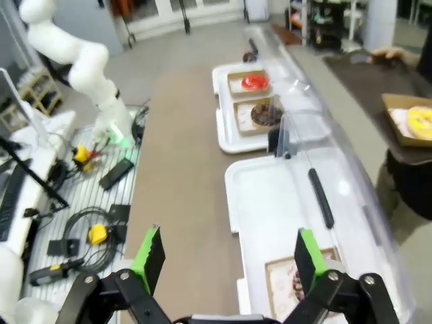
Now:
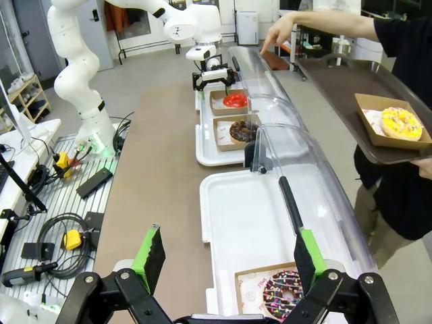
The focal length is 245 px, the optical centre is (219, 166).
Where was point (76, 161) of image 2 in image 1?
[96, 153]
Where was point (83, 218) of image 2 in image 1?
[107, 211]
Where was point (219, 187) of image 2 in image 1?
[244, 174]
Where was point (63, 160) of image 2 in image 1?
[82, 153]
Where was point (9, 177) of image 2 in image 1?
[27, 176]
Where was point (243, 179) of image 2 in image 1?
[268, 166]
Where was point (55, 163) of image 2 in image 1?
[74, 157]
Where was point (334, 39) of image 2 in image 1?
[345, 12]
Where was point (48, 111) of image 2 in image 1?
[62, 101]
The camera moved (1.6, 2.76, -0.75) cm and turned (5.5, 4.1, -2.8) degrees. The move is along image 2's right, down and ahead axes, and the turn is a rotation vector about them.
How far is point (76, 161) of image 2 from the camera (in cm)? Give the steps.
Match in image 1: (96, 153)
Lens distortion: too large to triangulate
Estimated depth ≈ 88.0 cm
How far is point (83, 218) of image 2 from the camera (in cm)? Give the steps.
Match in image 1: (107, 211)
Lens distortion: too large to triangulate
Estimated depth ≈ 73.4 cm
